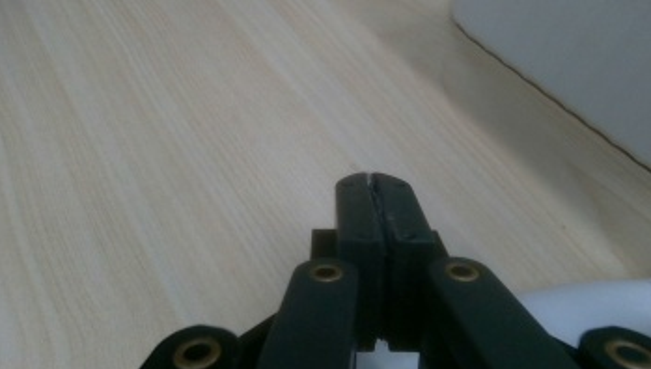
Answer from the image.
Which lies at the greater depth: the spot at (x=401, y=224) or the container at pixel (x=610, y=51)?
container at pixel (x=610, y=51)
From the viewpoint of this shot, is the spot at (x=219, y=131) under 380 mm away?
yes
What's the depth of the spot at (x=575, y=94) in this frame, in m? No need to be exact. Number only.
0.16
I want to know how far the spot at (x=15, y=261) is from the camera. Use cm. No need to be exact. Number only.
14
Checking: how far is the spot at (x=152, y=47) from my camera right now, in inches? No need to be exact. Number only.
7
